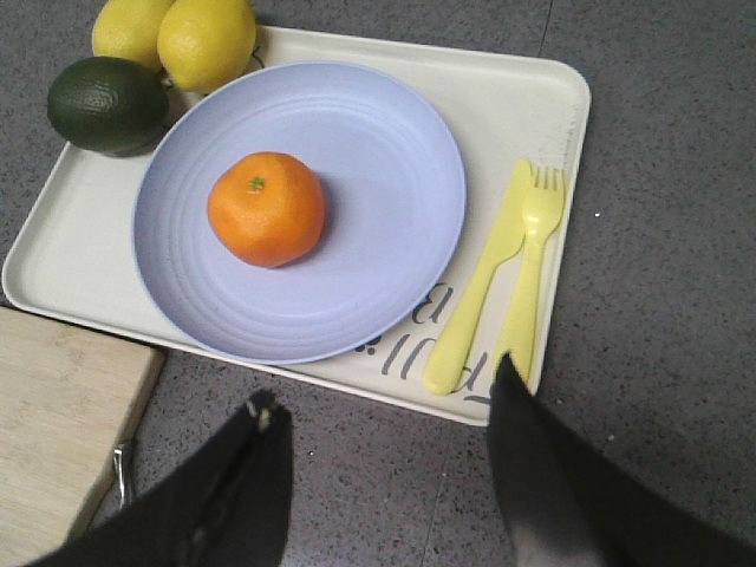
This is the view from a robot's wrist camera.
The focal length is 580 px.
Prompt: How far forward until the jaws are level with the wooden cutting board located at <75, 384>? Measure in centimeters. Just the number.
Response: 22.2

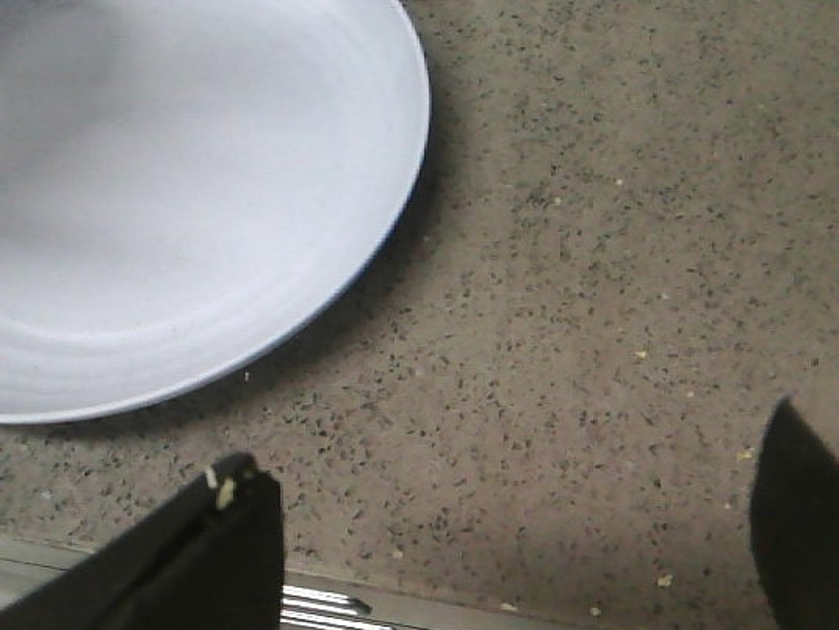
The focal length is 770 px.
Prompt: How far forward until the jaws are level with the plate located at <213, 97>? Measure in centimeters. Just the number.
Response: 22.0

